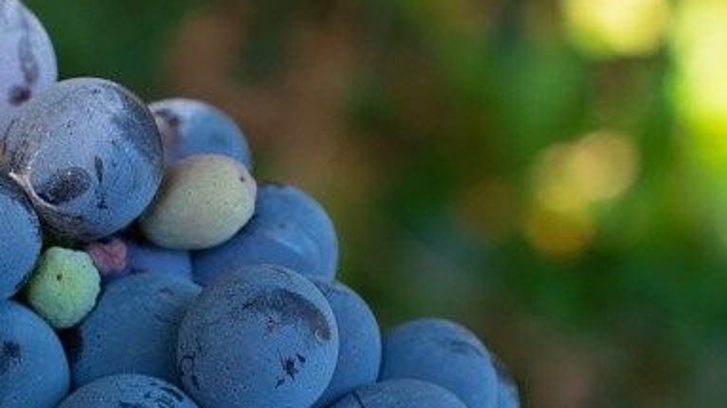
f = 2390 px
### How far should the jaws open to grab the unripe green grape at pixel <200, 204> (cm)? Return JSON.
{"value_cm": 1.0}

